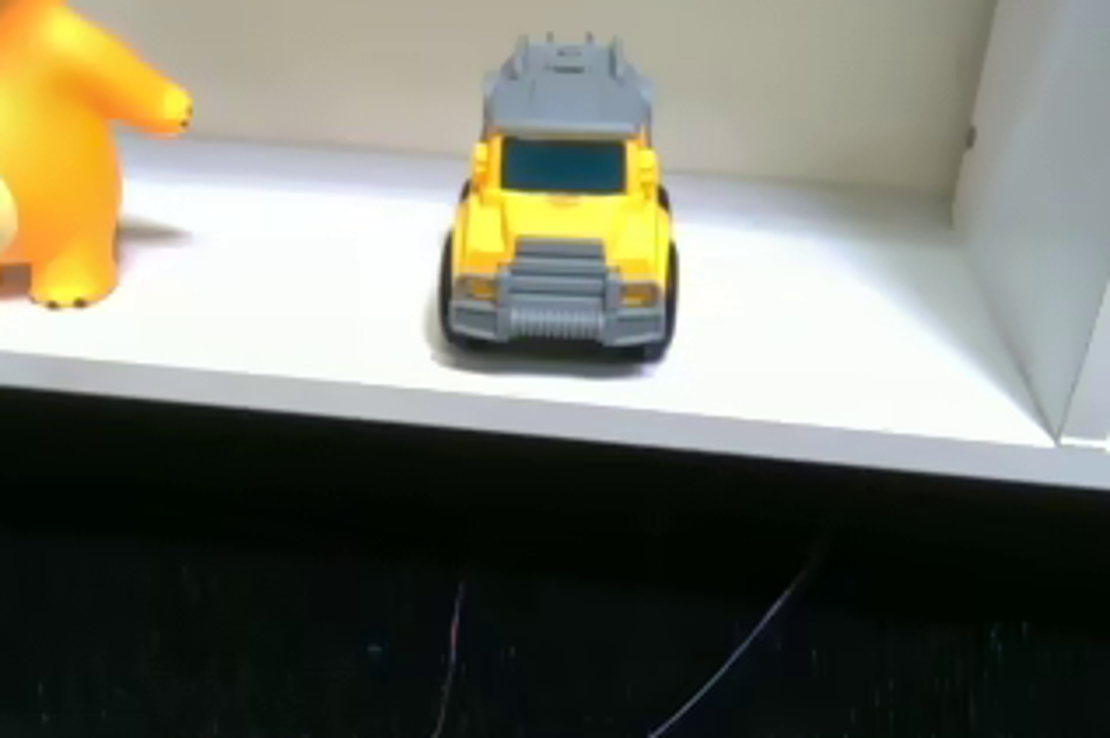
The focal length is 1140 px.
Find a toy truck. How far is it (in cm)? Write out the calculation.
Location: (558, 278)
Edge pixels: (463, 189), (666, 202)
Size in pixels = sqrt((666 - 463)^2 + (202 - 189)^2) = 203 px
True size: about 5.3 cm
Distance = focal length * true size / size in pixels = 1140 * 5.3 / 203 = 29.8 cm
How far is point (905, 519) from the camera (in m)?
0.422
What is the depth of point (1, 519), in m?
0.404
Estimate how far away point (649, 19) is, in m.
0.423
